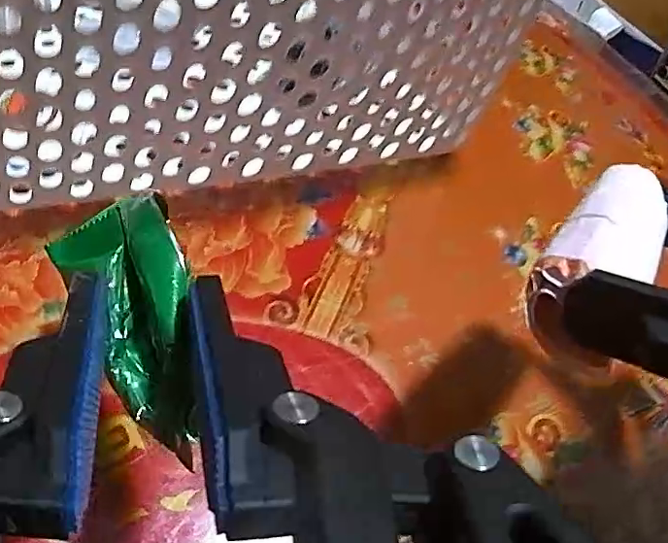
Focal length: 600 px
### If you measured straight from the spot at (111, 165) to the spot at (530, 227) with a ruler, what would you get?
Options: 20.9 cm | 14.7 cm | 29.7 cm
20.9 cm

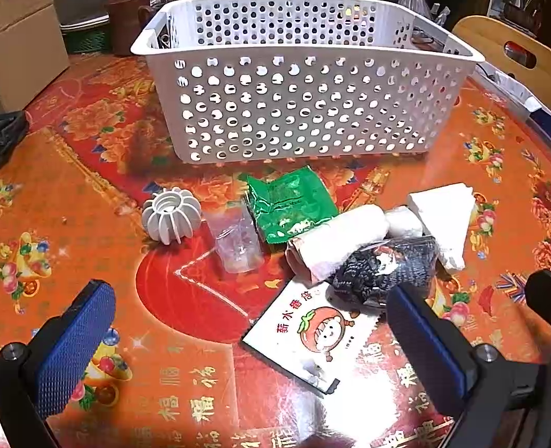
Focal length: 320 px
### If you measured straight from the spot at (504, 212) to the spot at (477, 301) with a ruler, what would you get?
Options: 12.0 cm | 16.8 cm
12.0 cm

